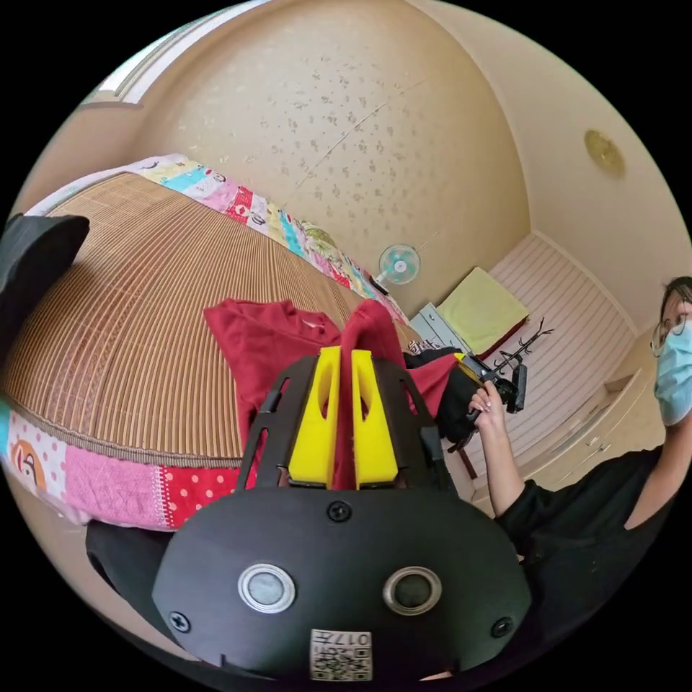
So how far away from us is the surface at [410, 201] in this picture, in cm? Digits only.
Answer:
152.0
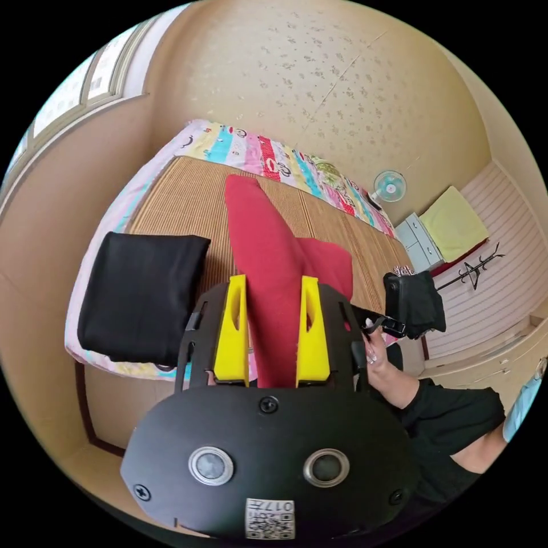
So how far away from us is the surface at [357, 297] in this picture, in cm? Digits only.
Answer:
69.2
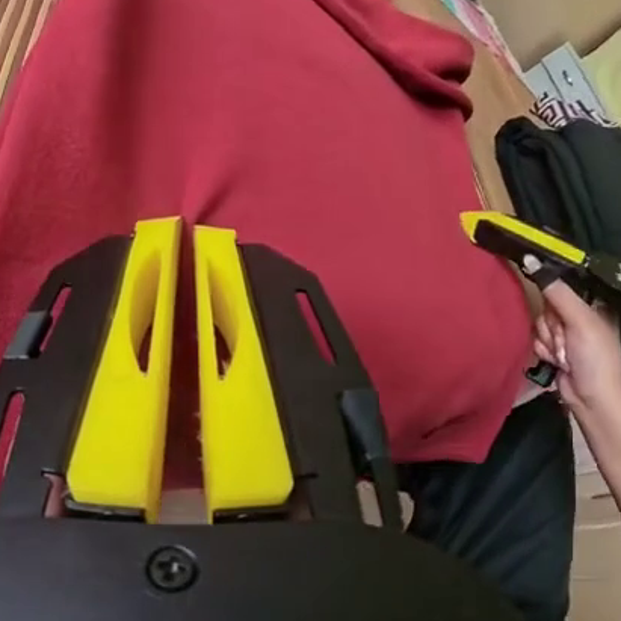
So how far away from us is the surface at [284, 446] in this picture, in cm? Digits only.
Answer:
7.5
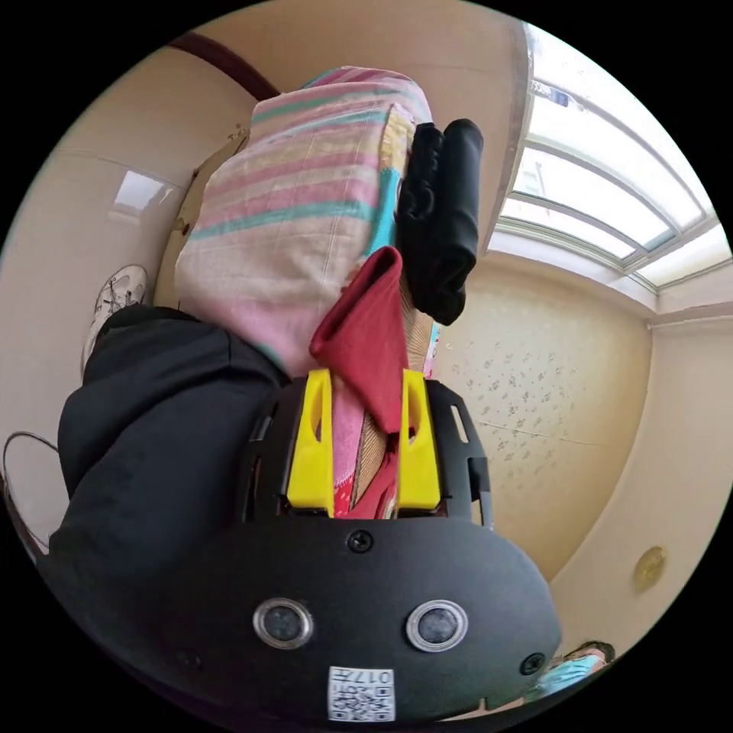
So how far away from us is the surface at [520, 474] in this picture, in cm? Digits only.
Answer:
160.6
